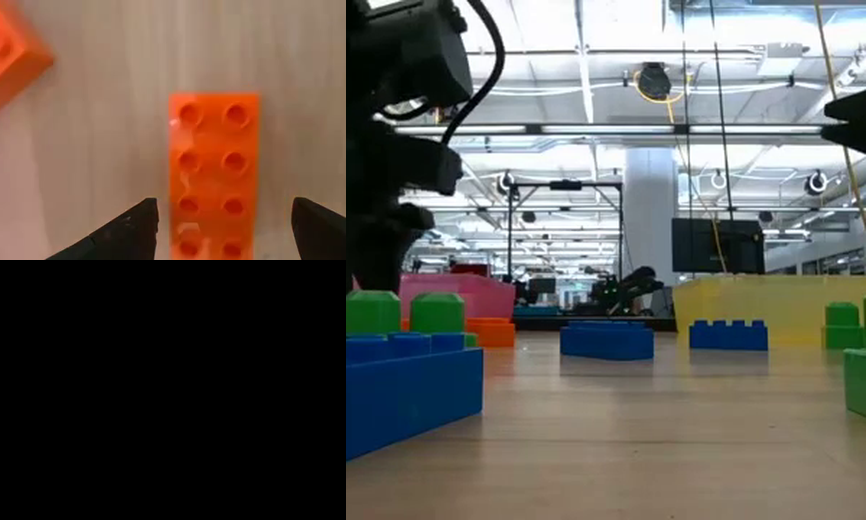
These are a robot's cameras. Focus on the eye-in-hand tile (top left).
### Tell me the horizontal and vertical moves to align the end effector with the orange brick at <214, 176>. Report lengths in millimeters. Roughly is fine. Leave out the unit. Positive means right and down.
-5, -17

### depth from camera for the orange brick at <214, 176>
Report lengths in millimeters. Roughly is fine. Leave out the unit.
103

